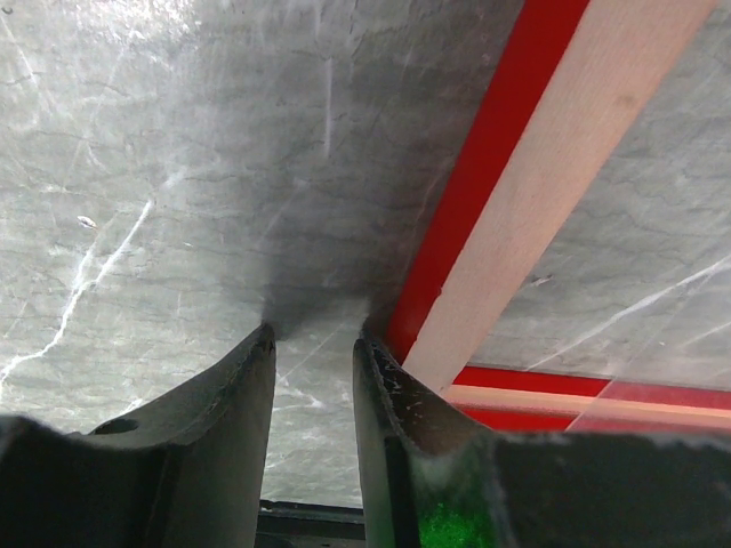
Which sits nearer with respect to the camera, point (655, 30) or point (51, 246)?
point (655, 30)

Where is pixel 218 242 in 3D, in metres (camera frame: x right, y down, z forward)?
(-0.036, -0.008, 0.120)

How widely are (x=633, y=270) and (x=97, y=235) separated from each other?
0.14 metres

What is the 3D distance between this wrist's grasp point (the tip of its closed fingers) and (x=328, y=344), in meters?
0.008

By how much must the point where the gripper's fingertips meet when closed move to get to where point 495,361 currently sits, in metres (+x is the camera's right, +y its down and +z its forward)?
(0.058, 0.010, 0.016)

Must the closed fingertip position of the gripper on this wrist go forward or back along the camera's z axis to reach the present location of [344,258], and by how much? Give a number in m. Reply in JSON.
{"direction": "back", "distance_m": 0.023}

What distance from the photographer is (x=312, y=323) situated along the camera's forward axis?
0.478ft

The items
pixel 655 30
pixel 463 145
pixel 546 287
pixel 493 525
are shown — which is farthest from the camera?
pixel 546 287

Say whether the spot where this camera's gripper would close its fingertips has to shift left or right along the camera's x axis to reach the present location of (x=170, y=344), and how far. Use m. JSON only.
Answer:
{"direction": "left", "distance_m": 0.046}

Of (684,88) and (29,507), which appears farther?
(684,88)

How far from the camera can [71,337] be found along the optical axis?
0.15 m

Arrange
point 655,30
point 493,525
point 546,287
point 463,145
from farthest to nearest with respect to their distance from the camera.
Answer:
point 546,287 → point 463,145 → point 655,30 → point 493,525

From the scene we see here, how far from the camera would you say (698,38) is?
0.288 ft

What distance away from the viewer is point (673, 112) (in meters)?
0.10

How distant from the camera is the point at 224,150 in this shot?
10.0cm

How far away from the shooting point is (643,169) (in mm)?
108

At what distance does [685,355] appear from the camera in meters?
0.17

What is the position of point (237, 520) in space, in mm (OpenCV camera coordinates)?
(-24, 46, 90)

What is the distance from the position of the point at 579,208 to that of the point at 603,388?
8.7cm

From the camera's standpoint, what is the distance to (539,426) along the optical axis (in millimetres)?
179

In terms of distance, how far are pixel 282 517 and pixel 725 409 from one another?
22.4cm

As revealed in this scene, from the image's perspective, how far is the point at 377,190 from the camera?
10.9 cm

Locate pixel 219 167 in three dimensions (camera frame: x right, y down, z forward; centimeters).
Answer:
(-3.1, -2.3, 10.3)

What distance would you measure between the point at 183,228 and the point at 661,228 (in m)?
0.12

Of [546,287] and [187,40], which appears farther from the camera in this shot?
[546,287]

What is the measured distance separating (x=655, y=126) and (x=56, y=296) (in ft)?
0.50

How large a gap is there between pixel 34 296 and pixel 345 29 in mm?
113
